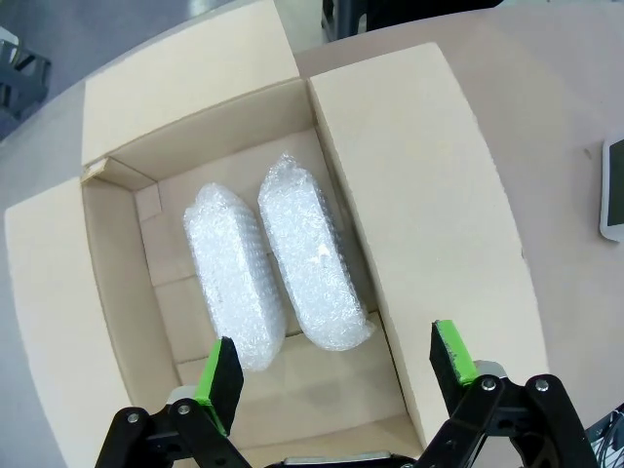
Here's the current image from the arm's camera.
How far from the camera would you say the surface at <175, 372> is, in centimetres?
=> Its depth is about 37.7 centimetres.
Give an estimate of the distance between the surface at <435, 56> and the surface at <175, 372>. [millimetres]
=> About 433 millimetres, straight-line.
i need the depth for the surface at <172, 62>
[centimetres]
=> Close to 31.0 centimetres.
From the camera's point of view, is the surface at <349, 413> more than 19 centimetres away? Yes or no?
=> yes
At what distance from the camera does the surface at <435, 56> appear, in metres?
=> That's 0.269 metres.
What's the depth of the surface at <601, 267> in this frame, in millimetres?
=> It's roughly 339 millimetres from the lens.
